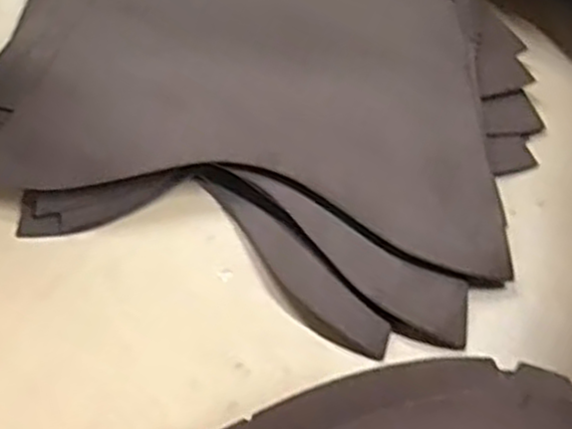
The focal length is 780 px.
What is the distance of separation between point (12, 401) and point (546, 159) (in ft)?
0.94

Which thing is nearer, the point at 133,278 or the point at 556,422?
the point at 556,422

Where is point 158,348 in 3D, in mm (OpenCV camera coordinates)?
(-60, 63, 371)

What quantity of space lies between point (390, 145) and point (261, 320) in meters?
0.10

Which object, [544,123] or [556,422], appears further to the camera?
[544,123]

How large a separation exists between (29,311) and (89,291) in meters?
0.03

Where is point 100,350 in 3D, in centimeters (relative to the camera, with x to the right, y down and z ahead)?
(-8.7, 6.4, 37.0)

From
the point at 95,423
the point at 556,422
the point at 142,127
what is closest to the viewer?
the point at 556,422

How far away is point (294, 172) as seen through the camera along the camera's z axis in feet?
1.25

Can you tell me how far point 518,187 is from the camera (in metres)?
0.41

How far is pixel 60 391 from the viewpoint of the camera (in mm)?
361

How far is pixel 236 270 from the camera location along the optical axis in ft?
1.26

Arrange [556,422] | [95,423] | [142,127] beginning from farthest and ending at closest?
1. [142,127]
2. [95,423]
3. [556,422]

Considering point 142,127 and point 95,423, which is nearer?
point 95,423

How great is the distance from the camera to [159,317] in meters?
0.38

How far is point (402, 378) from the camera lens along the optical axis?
0.32m

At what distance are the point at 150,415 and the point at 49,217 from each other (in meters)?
0.11

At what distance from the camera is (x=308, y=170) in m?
0.38

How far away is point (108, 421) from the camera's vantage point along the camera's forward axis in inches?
14.00

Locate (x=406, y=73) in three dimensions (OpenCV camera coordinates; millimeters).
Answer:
(61, -72, 395)

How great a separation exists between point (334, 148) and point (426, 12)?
9.5 centimetres

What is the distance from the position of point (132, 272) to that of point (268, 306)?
0.07m

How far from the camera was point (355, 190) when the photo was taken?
0.38 meters
